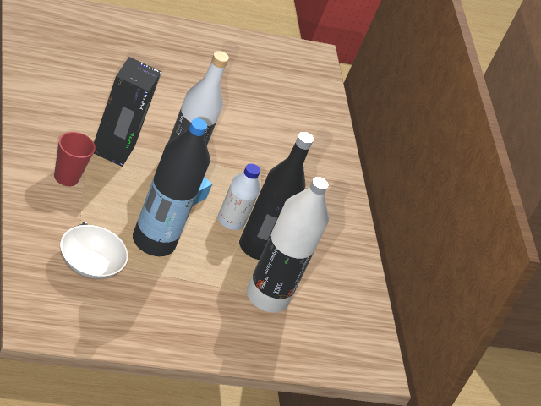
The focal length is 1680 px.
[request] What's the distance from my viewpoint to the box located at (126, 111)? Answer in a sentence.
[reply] The box located at (126, 111) sits about 3.29 metres away.
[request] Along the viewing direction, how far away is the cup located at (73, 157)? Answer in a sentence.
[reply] The cup located at (73, 157) sits about 3.23 metres away.
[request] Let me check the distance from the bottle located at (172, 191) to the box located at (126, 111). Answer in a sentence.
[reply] My estimate is 0.26 metres.
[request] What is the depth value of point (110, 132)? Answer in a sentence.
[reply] Its depth is about 3.34 metres.
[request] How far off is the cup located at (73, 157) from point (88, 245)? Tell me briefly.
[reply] Straight line: 0.18 metres.
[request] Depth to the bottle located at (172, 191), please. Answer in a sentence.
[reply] The depth is 3.12 metres.
